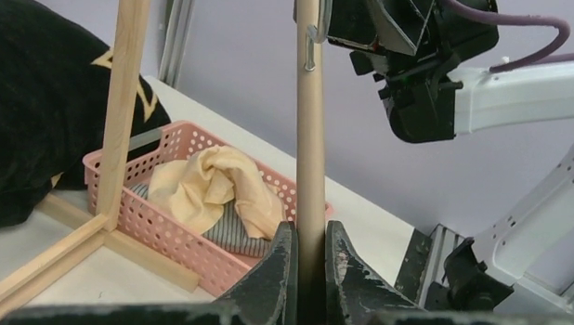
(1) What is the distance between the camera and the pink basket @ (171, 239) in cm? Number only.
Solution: 50.1
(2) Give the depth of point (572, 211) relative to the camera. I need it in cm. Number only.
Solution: 43.7
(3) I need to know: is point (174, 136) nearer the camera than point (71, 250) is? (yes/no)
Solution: No
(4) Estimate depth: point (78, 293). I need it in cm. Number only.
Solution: 45.7
